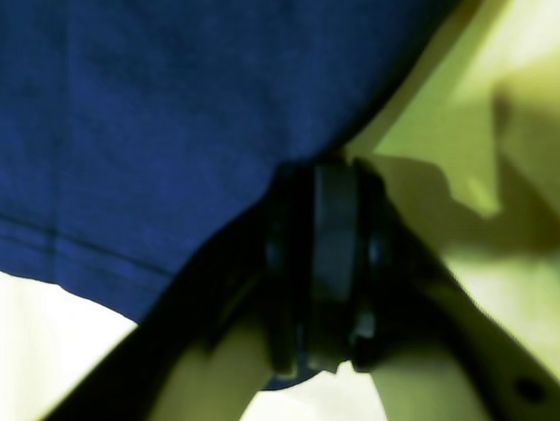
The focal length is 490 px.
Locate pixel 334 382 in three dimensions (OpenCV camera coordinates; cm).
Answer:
(1.6, 5.1, 14.4)

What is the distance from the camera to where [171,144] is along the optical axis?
140 mm

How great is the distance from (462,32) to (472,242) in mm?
44

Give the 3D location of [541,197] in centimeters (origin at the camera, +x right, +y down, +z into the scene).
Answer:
(5.5, -0.3, 9.9)

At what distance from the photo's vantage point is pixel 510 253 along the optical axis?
10.6cm

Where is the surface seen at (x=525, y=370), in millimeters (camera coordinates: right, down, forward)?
(31, 20, 60)

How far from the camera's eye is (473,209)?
10.6 cm

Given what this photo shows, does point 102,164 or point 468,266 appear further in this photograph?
point 102,164

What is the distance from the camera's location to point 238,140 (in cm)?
13.0

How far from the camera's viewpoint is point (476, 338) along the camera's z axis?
0.214ft

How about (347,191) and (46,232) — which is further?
(46,232)

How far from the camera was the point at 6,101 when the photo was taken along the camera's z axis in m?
0.165

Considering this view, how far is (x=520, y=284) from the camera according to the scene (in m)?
0.107

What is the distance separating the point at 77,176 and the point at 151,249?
33 mm

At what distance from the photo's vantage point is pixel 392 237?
3.32 inches

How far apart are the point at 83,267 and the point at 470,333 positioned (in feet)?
0.468

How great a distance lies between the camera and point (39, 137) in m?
0.163

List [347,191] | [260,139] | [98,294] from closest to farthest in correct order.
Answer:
1. [347,191]
2. [260,139]
3. [98,294]

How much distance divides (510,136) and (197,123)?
3.12 inches

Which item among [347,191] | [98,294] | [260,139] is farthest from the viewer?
[98,294]

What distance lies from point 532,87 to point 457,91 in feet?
0.047

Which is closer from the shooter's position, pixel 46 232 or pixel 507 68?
pixel 507 68

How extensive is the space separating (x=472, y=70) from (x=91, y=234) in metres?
0.128
